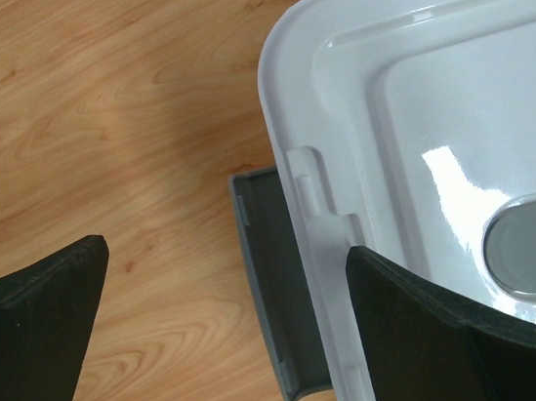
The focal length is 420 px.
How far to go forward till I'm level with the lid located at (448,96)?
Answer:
approx. 38 millimeters
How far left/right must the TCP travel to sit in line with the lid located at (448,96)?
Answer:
76 millimeters right
